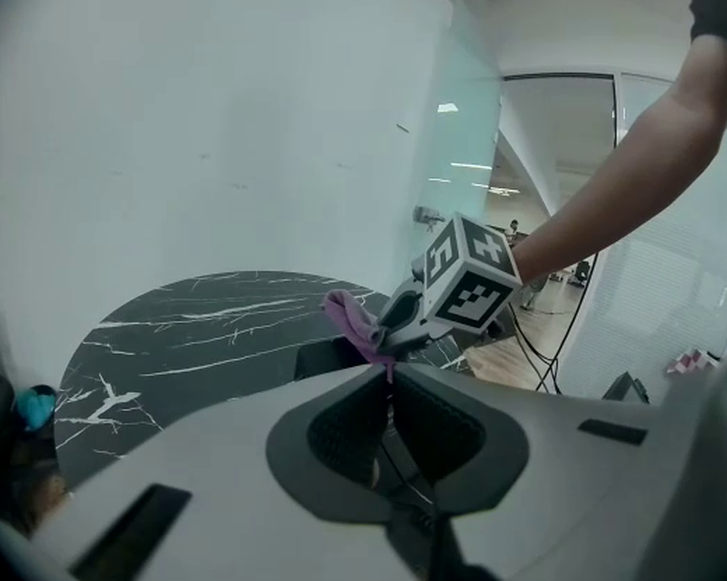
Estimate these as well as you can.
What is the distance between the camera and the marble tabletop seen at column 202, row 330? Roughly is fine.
386 millimeters
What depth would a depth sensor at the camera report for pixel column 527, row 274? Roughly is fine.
196 millimeters
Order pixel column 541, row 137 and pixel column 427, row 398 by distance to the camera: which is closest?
Pixel column 427, row 398
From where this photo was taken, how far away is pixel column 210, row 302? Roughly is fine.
480 millimeters
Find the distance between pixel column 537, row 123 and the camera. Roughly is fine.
1798 millimeters
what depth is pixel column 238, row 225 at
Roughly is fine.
639 millimeters
